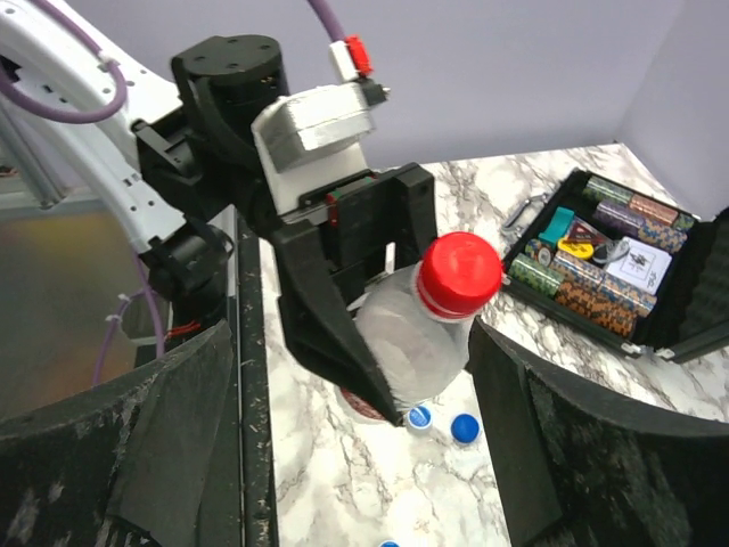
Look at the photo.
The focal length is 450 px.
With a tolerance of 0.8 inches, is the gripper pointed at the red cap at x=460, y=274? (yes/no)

No.

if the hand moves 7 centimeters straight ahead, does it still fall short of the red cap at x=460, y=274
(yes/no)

No.

